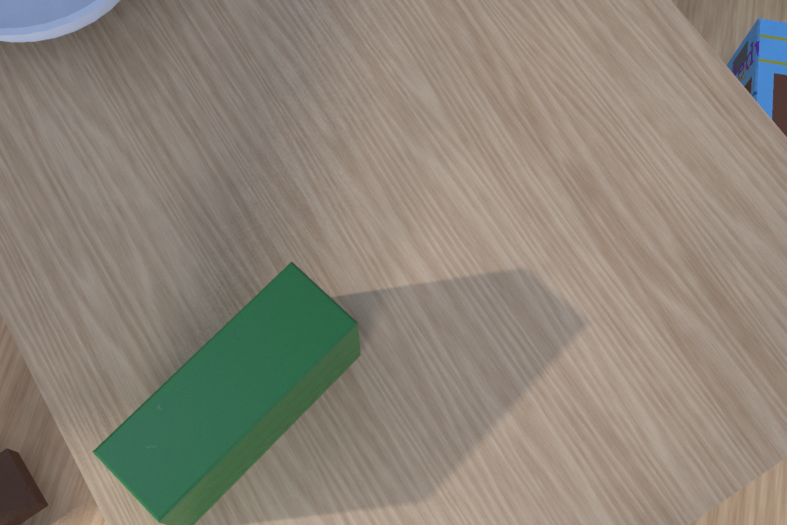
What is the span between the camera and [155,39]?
0.355 metres

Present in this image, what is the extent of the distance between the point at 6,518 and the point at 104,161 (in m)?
0.264

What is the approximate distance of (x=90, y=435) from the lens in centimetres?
30.5

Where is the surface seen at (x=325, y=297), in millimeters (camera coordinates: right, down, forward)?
(-20, 10, 277)

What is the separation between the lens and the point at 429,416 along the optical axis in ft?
1.013

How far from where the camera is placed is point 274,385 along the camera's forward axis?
0.268 metres

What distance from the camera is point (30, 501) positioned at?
0.506 metres

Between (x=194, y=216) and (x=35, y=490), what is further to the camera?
(x=35, y=490)

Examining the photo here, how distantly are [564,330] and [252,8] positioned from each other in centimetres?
17.3

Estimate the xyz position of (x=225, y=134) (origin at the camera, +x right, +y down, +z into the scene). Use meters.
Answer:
(-0.062, -0.048, 0.342)

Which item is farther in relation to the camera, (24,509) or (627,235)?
(24,509)

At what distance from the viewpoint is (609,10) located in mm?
362

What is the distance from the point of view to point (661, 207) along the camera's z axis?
335mm

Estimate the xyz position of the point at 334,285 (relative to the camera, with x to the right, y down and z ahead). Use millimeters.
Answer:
(-21, 8, 323)

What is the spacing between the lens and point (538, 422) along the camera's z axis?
1.012ft

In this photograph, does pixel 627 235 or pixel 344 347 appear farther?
pixel 627 235

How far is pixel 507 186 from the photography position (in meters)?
0.337

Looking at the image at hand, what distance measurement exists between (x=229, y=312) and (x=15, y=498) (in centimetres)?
26.5

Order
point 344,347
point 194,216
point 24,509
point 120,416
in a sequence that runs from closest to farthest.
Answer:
1. point 344,347
2. point 120,416
3. point 194,216
4. point 24,509

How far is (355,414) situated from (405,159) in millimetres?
96

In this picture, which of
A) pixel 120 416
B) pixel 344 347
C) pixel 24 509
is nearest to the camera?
pixel 344 347

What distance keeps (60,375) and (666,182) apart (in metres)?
0.225

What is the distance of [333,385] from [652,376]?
109 mm
